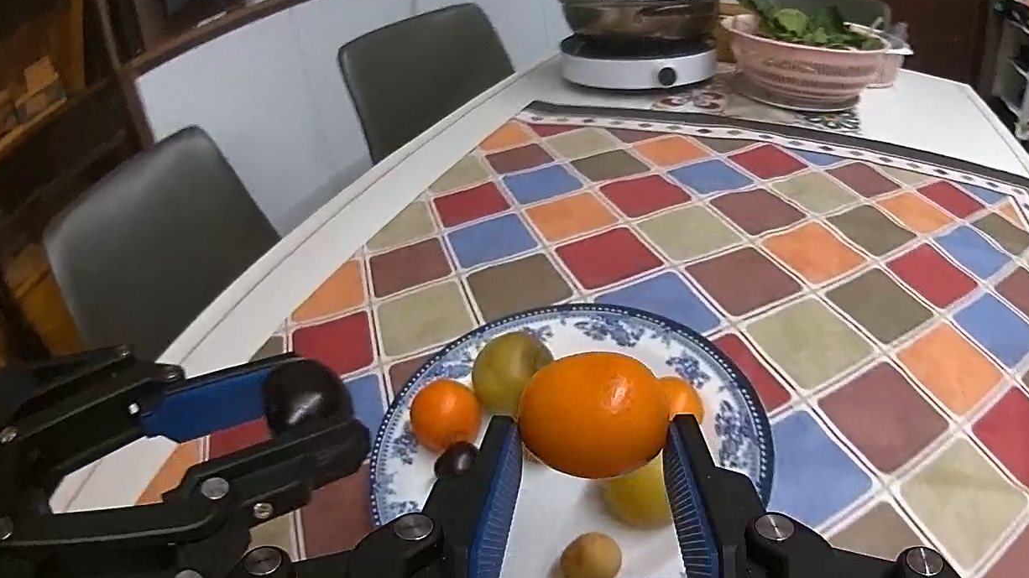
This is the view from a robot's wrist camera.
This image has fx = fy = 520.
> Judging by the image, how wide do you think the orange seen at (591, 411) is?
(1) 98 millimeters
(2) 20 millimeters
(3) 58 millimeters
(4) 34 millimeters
4
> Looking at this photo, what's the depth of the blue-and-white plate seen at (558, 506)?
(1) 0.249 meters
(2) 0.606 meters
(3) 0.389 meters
1
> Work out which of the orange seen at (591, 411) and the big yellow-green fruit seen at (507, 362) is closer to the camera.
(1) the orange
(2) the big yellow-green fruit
1
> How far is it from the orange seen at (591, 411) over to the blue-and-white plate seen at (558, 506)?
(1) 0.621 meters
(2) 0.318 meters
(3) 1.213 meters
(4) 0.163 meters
4
